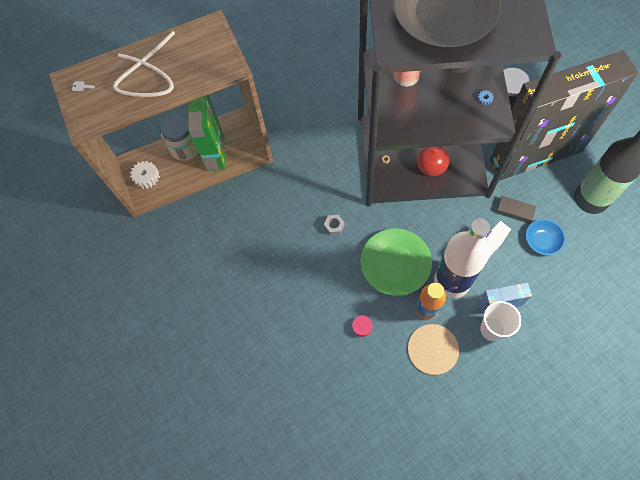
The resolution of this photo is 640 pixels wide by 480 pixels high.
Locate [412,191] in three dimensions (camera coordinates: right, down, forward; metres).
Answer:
(0.203, -0.106, 1.350)

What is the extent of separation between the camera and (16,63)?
1541 mm

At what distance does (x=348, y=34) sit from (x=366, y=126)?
27.5 cm

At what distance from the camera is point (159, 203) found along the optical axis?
137.3 cm

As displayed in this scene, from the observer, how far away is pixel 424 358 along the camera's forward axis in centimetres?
122.9

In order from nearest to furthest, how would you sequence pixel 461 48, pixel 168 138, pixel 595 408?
pixel 461 48, pixel 595 408, pixel 168 138

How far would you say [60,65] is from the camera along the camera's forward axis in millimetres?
1532

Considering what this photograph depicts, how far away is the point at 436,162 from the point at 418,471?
0.622 meters

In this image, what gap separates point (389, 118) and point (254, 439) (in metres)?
0.666

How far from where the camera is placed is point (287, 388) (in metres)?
1.224

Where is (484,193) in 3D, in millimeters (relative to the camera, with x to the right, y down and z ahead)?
(359, -101, 1342)

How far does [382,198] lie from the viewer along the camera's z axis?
134.7 centimetres

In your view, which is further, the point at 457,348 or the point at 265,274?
the point at 265,274

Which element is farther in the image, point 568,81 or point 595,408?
point 595,408

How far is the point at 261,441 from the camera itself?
1191 millimetres

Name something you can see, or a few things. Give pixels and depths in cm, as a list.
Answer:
- gear (144, 174): 139.9 cm
- plate (396, 262): 130.3 cm

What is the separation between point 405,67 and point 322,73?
2.000 feet

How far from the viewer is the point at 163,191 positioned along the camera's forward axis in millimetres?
1384
